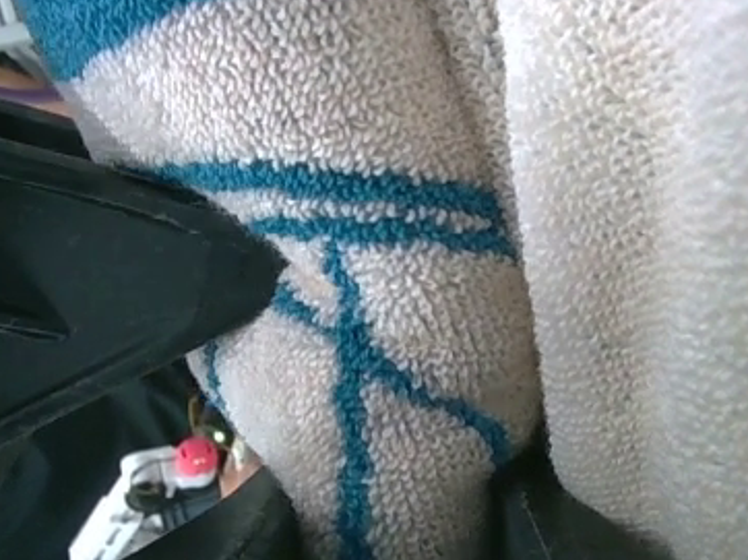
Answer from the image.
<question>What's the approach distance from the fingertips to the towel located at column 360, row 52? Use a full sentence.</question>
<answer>In the pointing direction, the distance still to close between the jaws and the towel located at column 360, row 52 is 0.3 inches.</answer>
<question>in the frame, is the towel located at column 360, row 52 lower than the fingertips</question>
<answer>No.</answer>
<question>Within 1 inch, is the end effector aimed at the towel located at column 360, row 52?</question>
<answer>no</answer>
